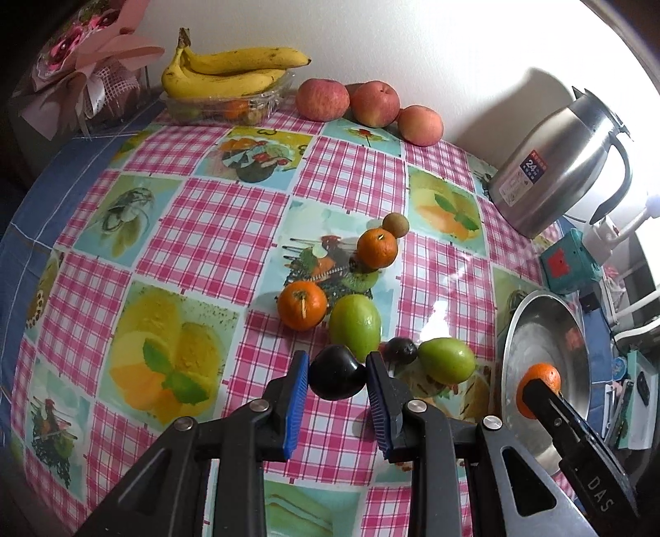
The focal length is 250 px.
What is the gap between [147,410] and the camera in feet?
0.47

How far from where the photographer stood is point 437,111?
32.5cm

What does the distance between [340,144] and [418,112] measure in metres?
0.14

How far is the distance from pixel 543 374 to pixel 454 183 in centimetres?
29.1

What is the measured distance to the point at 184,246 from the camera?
202mm

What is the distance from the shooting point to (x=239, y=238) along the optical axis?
8.52 inches

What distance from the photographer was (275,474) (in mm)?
149

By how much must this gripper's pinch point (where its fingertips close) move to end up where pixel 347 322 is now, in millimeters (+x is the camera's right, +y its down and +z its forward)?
(9, -13, 41)

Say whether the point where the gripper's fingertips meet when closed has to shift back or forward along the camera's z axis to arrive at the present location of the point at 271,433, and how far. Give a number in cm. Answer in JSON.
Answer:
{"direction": "back", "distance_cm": 6.0}

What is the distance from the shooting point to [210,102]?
23.7 centimetres

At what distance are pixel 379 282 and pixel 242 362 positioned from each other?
0.14 m

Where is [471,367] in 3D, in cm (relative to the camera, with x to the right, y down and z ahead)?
(11.3, 6.2, 18.0)

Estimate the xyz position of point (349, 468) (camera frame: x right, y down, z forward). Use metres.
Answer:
(0.012, 0.136, 0.161)

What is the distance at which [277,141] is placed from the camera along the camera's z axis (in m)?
0.28

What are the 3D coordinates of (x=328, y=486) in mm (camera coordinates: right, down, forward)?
(-5, 149, 152)

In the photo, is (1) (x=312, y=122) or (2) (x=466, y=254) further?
(1) (x=312, y=122)

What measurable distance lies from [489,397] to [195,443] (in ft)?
0.83

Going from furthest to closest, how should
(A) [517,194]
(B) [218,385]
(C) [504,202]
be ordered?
(C) [504,202] > (A) [517,194] > (B) [218,385]

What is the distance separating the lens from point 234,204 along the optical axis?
229mm

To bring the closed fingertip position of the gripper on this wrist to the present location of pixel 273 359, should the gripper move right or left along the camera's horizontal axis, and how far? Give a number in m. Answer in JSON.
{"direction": "left", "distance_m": 0.046}

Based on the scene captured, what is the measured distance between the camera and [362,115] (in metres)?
0.31

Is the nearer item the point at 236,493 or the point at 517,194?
the point at 236,493

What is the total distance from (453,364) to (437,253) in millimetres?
127

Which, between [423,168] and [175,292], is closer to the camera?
[175,292]

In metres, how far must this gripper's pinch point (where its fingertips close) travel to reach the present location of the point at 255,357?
0.08

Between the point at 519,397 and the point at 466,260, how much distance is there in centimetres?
17.3

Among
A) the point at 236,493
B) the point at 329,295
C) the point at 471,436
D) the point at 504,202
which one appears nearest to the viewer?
the point at 236,493
